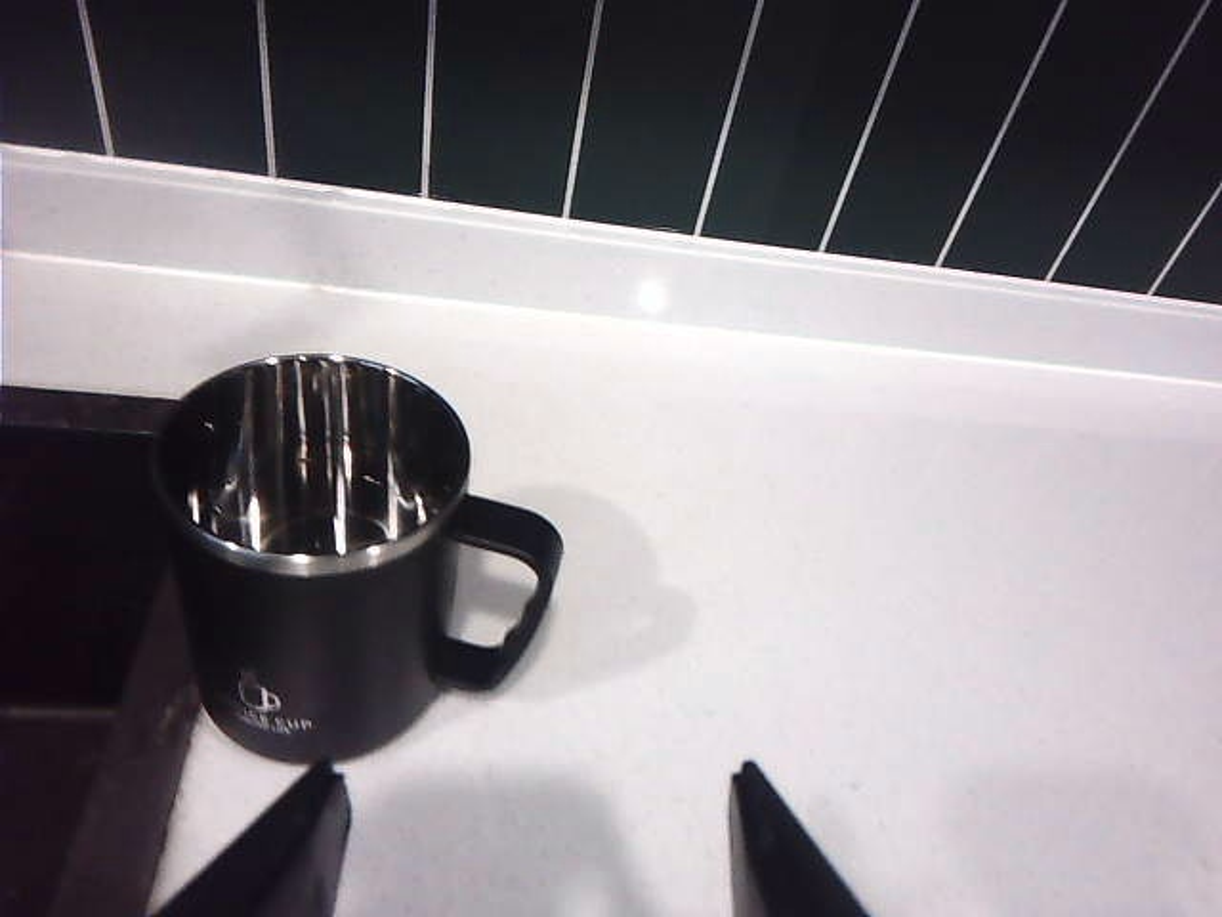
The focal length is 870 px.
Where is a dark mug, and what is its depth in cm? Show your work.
Pixel: (312, 472)
Edges: (323, 355), (404, 729)
Size in pixels = sqrt((404 - 323)^2 + (729 - 355)^2) = 383 px
Real size: about 12.5 cm
Depth = focal length * real size / size in pixels = 870 * 12.5 / 383 = 28.4 cm
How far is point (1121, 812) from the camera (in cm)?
33.7
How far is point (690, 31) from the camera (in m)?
0.43
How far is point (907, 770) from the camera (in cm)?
33.3
